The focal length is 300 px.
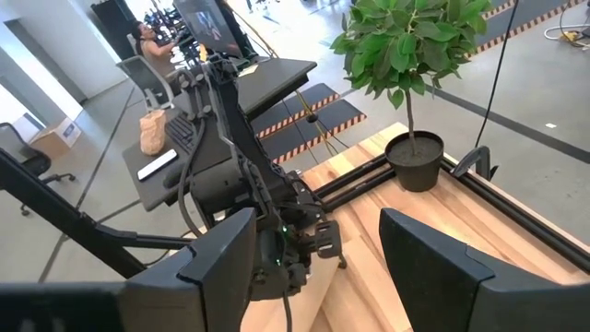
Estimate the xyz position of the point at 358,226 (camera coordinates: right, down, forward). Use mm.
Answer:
(145, 131, 669)

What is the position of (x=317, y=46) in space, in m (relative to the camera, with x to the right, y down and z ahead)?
(0.341, -1.688, 4.159)

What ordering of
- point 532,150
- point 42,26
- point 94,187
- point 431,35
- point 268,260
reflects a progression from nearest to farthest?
point 268,260, point 431,35, point 532,150, point 94,187, point 42,26

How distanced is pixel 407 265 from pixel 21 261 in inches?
149.90

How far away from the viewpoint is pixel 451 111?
7.364ft

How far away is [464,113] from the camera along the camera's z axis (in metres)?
2.165

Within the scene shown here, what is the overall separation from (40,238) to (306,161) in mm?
2853

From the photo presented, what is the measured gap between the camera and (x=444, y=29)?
0.406 meters

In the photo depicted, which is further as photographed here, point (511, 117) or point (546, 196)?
point (511, 117)

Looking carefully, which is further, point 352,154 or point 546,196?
point 546,196

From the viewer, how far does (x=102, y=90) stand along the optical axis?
18.352ft

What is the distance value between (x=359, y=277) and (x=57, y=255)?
3.054m

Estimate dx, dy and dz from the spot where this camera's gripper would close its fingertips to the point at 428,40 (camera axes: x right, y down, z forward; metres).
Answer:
(0.177, -0.195, 0.303)

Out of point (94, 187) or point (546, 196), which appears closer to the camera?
point (546, 196)

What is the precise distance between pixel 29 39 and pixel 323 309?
6367 millimetres

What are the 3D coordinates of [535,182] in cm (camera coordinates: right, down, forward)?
(127.9, 7.6, 156.5)

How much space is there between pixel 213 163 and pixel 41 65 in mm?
6266

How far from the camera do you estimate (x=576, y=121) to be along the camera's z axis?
5.778ft

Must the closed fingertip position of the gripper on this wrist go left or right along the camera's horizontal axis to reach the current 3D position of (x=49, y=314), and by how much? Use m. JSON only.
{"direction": "left", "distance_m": 0.040}

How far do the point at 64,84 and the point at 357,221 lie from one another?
6.288m

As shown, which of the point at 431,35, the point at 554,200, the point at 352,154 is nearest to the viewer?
the point at 431,35

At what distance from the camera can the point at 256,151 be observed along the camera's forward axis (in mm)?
587

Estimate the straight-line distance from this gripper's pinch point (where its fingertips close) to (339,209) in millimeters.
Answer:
633

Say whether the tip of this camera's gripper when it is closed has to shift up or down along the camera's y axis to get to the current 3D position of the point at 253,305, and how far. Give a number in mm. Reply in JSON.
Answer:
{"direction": "down", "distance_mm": 243}

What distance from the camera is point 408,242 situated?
3.35 inches

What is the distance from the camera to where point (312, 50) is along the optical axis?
13.512ft

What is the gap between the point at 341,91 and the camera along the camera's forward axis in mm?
3007
